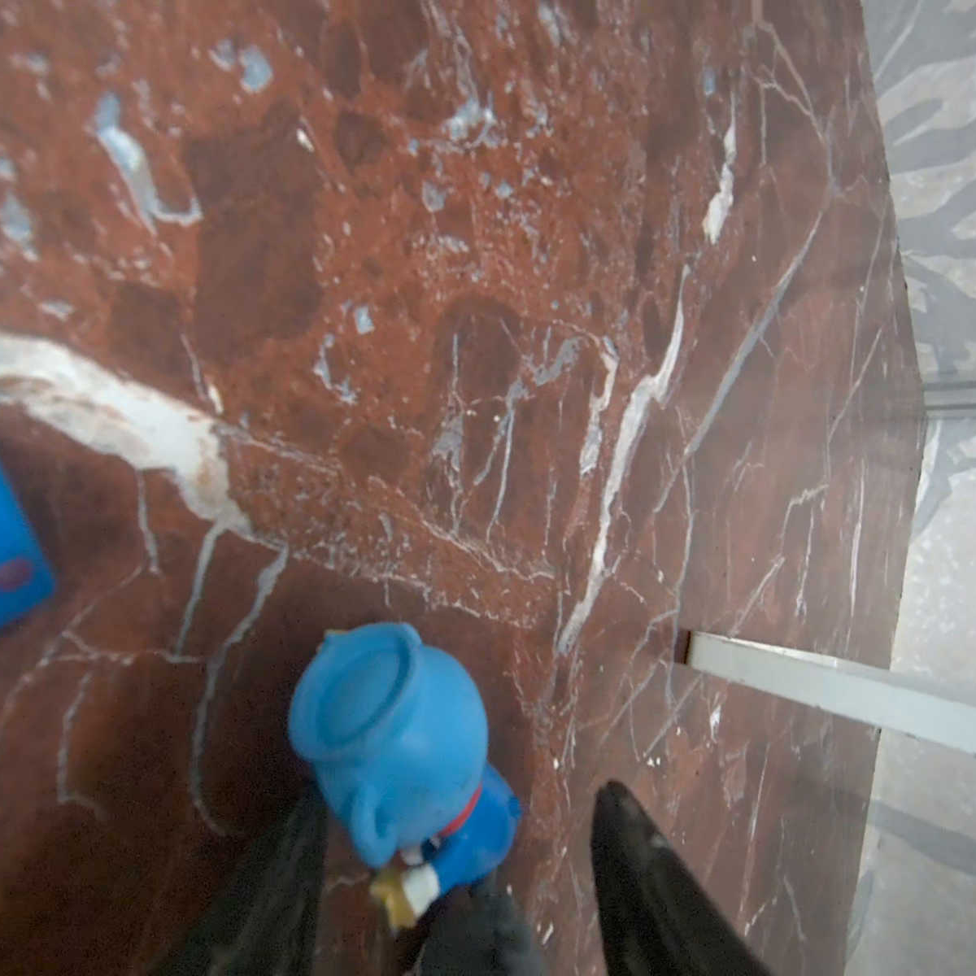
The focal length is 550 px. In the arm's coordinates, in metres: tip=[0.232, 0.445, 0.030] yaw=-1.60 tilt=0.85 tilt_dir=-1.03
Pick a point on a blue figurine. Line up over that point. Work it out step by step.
Blue figurine: pixel (401, 742)
Where the gripper would land: (445, 805)
Offset right in the image ≈ -0.014 m
Offset up in the image ≈ 0.018 m
Image right, in the arm's axes = (cos(yaw), sin(yaw)) = (cos(-1.60), sin(-1.60)) = (-0.029, -1.000)
Image up, in the arm's axes = (-sin(yaw), cos(yaw)) = (1.000, -0.029)
Move = offset right × image right + offset up × image up = -0.014 × (-0.029, -1.000) + 0.018 × (1.000, -0.029) = (0.018, 0.013) m
New position = tip + move = (0.232, 0.445) + (0.018, 0.013) = (0.250, 0.458) m
Length of the move = √(0.018² + 0.013²) = 0.022 m
Already lined up (within 0.02 m)? 0.022 ≥ 0.02, so no
